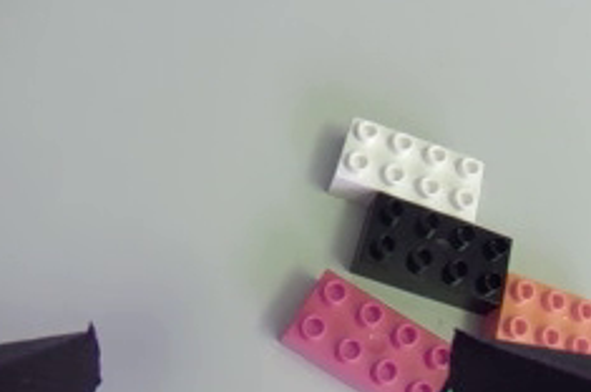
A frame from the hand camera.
Question: Determine whether the long red brick is wider than 50 millimetres. Return JSON.
Answer: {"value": false}

Question: Depth to the long red brick, please. Report lengths in millimeters. Return JSON.
Answer: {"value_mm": 208}

